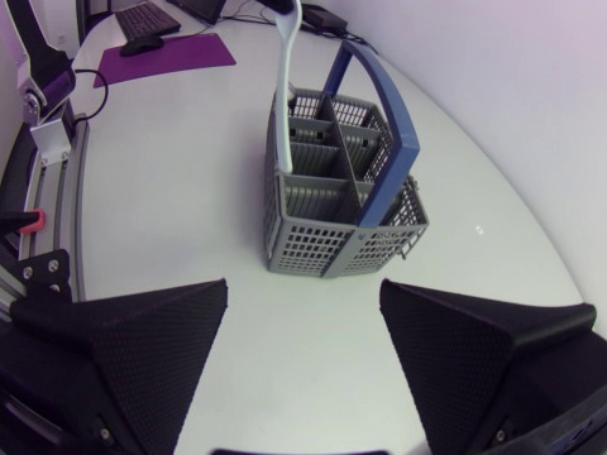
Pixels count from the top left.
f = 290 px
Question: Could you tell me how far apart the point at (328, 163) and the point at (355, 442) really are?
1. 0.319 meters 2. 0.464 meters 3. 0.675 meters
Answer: 1

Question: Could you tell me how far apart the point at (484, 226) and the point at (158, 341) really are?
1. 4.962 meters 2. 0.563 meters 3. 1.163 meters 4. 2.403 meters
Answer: 2

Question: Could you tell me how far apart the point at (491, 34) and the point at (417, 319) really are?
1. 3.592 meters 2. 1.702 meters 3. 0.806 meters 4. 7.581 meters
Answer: 3

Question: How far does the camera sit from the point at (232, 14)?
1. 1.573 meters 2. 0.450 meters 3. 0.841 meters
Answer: 3

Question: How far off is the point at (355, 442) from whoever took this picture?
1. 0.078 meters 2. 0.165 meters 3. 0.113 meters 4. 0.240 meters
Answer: 4

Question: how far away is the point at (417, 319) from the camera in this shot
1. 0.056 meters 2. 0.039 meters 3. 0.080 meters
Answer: 3

